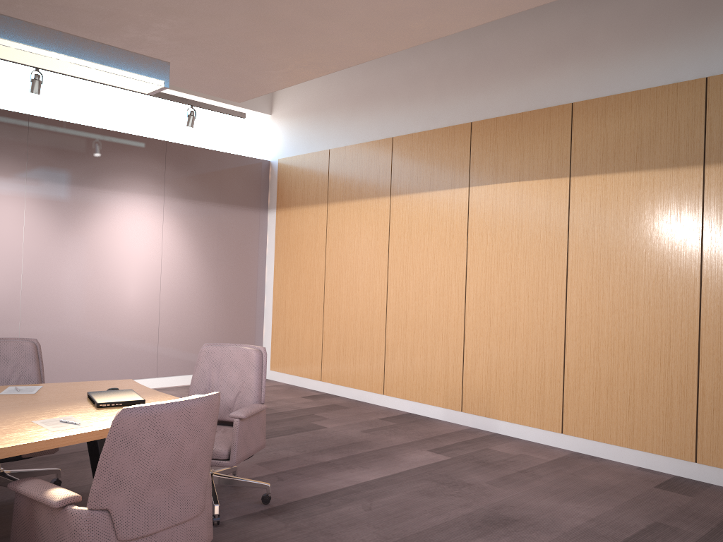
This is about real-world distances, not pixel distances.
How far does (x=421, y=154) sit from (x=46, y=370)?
469cm

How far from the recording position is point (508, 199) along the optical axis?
5957mm

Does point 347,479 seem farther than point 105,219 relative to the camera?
No

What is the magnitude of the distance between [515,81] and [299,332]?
13.5 feet

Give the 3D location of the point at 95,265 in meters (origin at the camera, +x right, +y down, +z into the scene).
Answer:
(-3.03, -0.07, 7.13)

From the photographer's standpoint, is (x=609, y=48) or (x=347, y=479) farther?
(x=609, y=48)

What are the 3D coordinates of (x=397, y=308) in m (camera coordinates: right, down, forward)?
(0.40, 0.42, 6.94)

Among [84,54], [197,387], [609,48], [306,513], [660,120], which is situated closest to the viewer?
[84,54]

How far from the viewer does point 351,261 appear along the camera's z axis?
24.6ft

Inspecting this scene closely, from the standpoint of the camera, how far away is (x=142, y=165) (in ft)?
24.6

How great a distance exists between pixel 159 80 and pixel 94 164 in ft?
14.1

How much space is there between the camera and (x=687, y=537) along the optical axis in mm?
3595

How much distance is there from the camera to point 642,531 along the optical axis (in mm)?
3657

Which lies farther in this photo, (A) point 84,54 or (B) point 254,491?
(B) point 254,491

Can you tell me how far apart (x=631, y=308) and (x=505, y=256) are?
50.5 inches

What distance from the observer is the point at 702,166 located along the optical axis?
4733 millimetres

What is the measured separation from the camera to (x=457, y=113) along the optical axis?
253 inches

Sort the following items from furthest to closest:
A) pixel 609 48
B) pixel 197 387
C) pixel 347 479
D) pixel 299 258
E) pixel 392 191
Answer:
pixel 299 258 > pixel 392 191 > pixel 609 48 > pixel 347 479 > pixel 197 387

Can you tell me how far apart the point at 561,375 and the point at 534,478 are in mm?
1185

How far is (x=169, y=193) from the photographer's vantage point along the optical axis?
775 cm

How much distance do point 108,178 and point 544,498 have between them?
5748mm

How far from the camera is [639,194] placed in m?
5.07

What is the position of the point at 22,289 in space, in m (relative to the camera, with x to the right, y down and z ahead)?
(-3.58, 0.20, 6.61)
